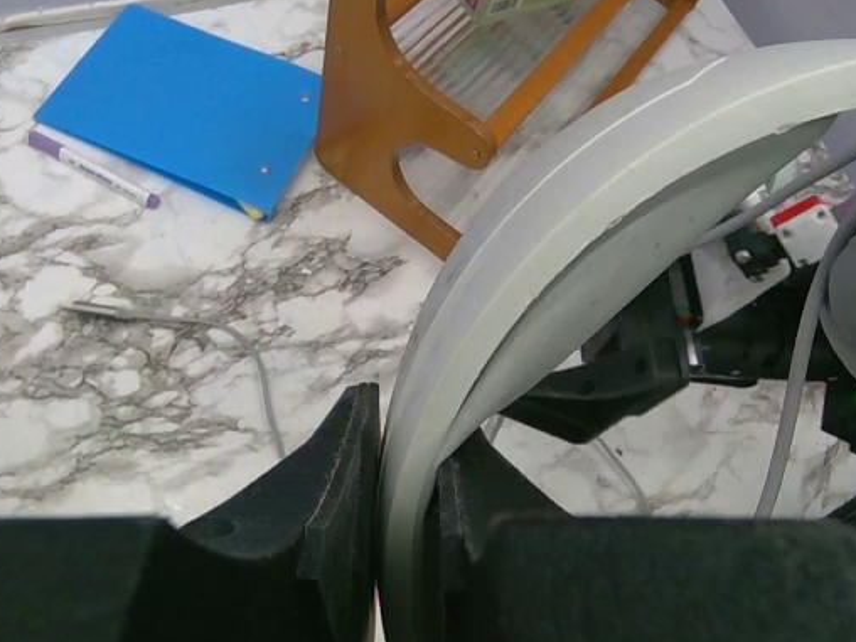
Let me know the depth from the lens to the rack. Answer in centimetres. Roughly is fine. about 46 centimetres
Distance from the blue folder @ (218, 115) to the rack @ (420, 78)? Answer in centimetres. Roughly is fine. about 24 centimetres
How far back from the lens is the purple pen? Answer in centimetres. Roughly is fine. about 57 centimetres
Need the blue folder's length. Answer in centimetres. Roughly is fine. about 23 centimetres
